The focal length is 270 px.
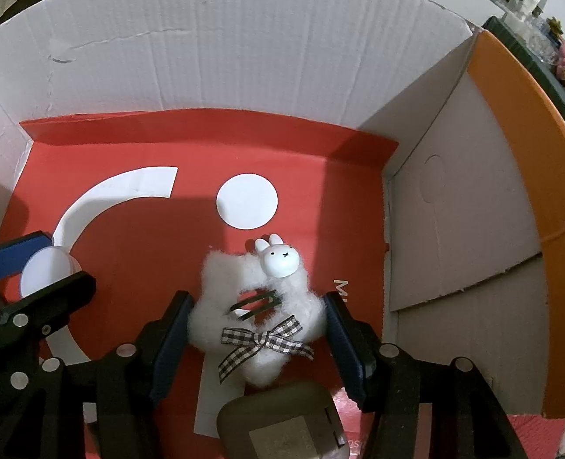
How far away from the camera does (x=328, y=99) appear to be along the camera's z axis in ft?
0.359

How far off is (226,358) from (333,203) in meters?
0.089

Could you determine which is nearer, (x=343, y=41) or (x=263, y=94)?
(x=343, y=41)

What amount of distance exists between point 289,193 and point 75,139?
14.2 centimetres

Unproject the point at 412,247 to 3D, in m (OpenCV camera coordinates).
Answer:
(0.061, 0.008, 0.117)

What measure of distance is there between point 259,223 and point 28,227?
5.75 inches

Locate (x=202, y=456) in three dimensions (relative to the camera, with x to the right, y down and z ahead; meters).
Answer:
(-0.033, 0.104, 0.087)

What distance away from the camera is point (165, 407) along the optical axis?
93 millimetres

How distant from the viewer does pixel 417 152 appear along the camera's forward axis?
121 mm

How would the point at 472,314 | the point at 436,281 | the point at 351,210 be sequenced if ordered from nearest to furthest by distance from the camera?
the point at 472,314 < the point at 436,281 < the point at 351,210

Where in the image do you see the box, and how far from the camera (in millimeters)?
(214, 58), 95 millimeters

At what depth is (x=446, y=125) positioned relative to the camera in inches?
3.87

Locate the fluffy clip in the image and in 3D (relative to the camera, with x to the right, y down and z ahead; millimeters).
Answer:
[256, 321], at (-10, 37, 103)

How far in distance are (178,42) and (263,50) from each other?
0.036 metres

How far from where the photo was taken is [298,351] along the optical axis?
0.319 feet

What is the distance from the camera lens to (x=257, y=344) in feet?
0.314

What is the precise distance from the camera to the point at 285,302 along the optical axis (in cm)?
10.4

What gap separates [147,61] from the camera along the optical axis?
0.306 feet
